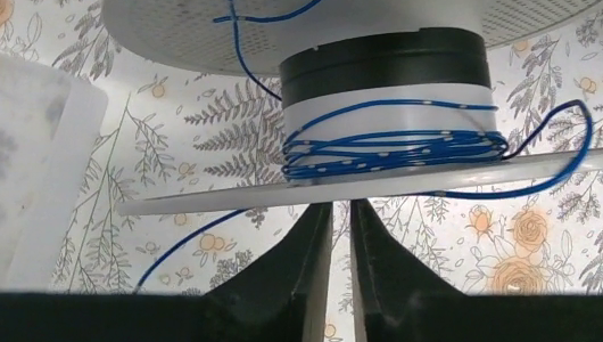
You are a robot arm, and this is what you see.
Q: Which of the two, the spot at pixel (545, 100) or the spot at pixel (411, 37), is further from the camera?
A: the spot at pixel (545, 100)
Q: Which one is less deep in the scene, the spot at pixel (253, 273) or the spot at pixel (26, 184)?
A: Pretty sure it's the spot at pixel (253, 273).
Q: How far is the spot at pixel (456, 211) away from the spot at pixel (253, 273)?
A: Somewhere around 11.3 in.
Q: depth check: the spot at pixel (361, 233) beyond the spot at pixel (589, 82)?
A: No
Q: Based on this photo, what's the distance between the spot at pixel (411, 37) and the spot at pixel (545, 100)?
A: Around 10.3 in.
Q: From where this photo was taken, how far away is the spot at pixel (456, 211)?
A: About 13.7 in.
